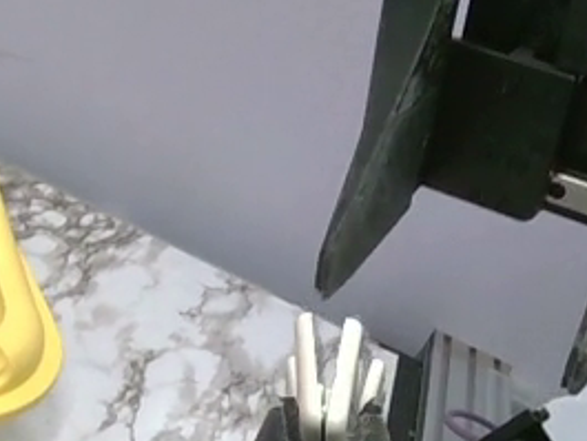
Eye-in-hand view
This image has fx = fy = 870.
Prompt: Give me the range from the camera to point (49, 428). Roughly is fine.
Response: 59 centimeters

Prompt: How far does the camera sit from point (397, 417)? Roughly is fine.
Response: 76 centimeters

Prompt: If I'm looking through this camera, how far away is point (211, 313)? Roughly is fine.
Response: 77 centimeters

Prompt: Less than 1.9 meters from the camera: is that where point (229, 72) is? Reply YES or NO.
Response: YES

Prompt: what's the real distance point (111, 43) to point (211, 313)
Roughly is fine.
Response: 26 centimeters

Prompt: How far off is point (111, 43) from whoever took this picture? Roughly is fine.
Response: 81 centimeters

